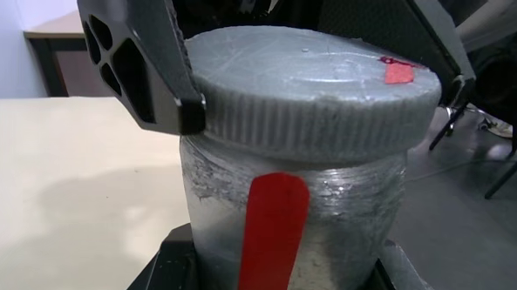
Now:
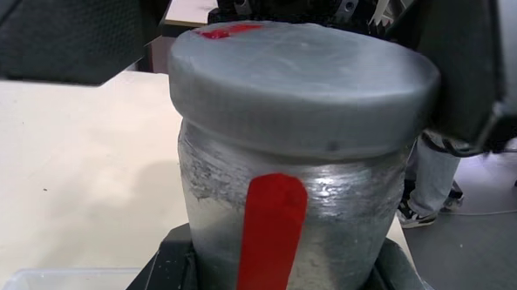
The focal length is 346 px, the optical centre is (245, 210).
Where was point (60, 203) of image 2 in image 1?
out of view
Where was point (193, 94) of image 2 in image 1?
moved
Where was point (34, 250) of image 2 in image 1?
out of view
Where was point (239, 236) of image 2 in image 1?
on the gripper
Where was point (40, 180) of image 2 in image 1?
out of view
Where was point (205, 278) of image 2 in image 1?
on the gripper
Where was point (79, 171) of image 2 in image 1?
out of view
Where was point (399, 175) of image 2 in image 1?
on the gripper
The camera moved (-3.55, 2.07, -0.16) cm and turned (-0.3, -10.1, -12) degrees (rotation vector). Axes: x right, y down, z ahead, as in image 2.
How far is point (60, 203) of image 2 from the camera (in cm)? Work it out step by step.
Same point in image 1: out of view, so can't triangulate
Estimated depth ≈ 31.6 cm
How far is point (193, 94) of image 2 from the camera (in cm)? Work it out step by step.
Same point in image 1: it moved, so can't triangulate
Estimated depth ≈ 5.5 cm
